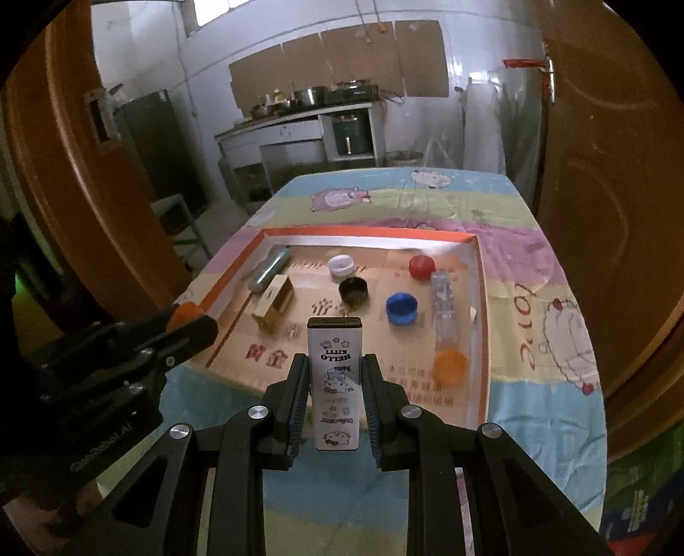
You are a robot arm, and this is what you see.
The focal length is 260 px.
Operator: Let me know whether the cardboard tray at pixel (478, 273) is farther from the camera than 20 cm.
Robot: Yep.
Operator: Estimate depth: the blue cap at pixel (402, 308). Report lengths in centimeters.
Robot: ~24.2 cm.
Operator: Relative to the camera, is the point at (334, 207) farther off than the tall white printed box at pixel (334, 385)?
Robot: Yep.
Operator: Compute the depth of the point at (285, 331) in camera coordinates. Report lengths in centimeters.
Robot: ~26.8 cm.
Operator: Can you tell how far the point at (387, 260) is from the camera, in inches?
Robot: ~12.5 in.
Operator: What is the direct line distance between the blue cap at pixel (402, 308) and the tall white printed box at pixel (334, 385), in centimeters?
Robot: ~14.2 cm.
